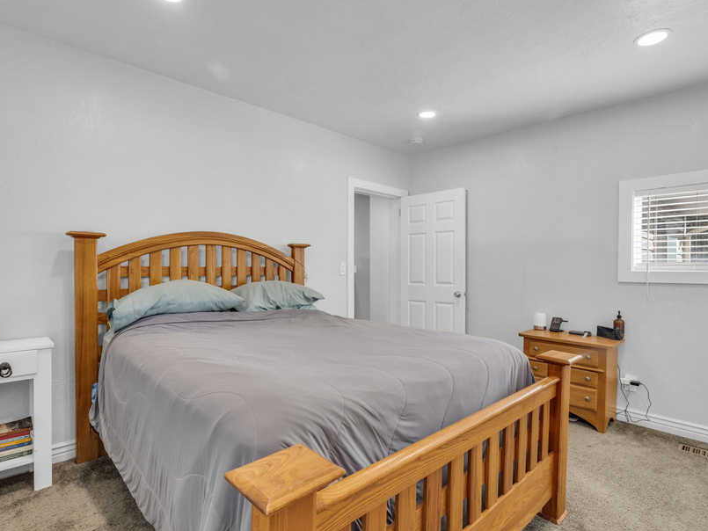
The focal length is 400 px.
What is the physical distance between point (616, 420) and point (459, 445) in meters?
2.64

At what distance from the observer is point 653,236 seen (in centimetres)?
301

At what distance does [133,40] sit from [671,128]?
3.59 metres

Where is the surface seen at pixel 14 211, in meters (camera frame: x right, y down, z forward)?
(-1.84, -0.29, 2.19)

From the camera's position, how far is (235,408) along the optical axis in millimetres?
1019

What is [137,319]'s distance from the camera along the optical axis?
2.24 m

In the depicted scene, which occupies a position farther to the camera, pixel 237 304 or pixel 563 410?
pixel 237 304

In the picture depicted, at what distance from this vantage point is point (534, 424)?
1.63 metres

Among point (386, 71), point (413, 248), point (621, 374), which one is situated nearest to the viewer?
point (386, 71)

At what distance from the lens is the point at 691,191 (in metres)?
2.84

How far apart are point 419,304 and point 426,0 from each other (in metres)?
2.96

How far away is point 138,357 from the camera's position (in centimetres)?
168

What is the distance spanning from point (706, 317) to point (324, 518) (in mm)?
3167

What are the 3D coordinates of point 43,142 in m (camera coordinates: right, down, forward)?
(-1.75, -0.69, 2.28)

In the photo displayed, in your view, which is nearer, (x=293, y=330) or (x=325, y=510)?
(x=325, y=510)

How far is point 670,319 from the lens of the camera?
9.56 feet

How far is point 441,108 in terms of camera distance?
3.23 meters

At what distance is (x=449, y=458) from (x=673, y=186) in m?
2.87

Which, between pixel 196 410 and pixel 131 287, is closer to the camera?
pixel 196 410

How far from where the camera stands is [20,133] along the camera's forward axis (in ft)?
7.26

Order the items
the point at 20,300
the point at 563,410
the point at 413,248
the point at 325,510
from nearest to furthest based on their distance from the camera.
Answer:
the point at 325,510, the point at 563,410, the point at 20,300, the point at 413,248

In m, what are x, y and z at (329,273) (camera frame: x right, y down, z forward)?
(-0.23, 0.08, 3.80)

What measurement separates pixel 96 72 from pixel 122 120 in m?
0.30
